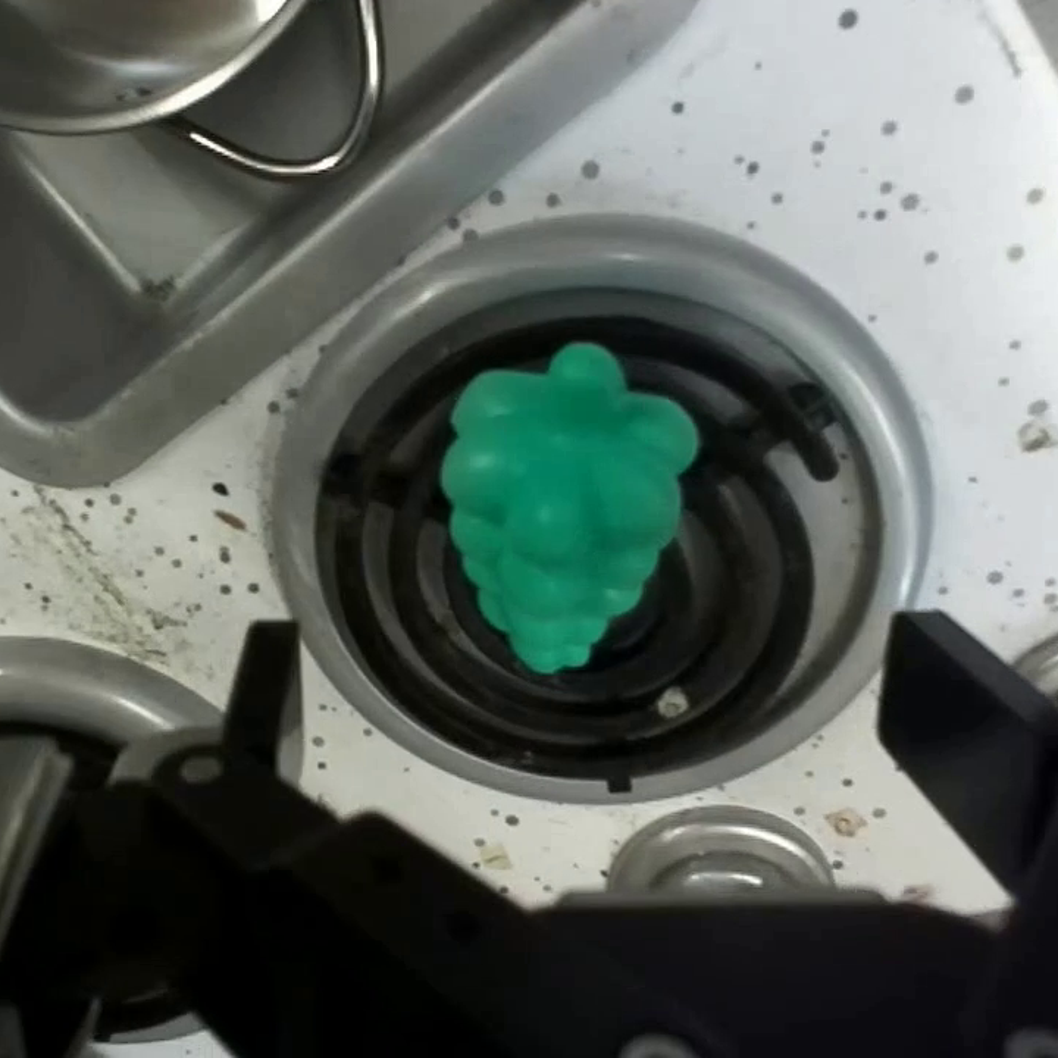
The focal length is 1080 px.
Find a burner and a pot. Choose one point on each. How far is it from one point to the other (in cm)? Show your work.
Burner: at (667, 695), depth ≈ 21.2 cm
Pot: at (66, 68), depth ≈ 21.6 cm
Difference across the image ≈ 17.3 cm
Depth difference = 21.6 - 21.2 = 0.4 cm
Straight-line distance = √(difference across the image² + depth difference²) = √(17.3² + 0.4²) = 17.3 cm
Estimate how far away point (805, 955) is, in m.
0.088
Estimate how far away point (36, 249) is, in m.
0.256
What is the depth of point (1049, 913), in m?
0.084
